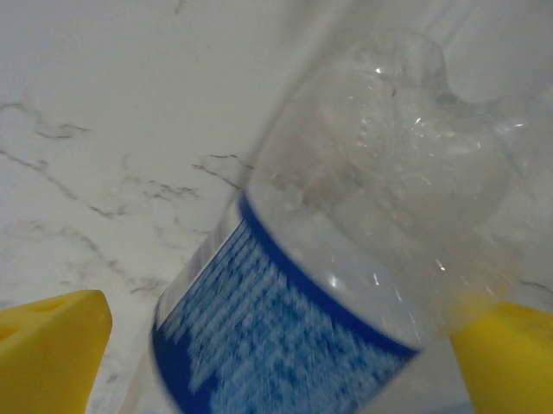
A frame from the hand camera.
Compare the depth of the spot at pixel (223, 293) and the spot at pixel (546, 298). Which is farther?
Answer: spot at pixel (546, 298)
is the spot at pixel (177, 254) nearer to camera compared to the spot at pixel (155, 336)
Answer yes or no.
Answer: no
What's nearer the camera in this picture, the spot at pixel (56, 19) or the spot at pixel (318, 375)?
Answer: spot at pixel (318, 375)
Say the depth of the spot at pixel (314, 116). Answer in centimeters. No need to be exact.
Answer: 11
What's the 3D distance the spot at pixel (56, 19) to the spot at pixel (314, 116)? Answer in centimeters. No need to be exact.
Answer: 9
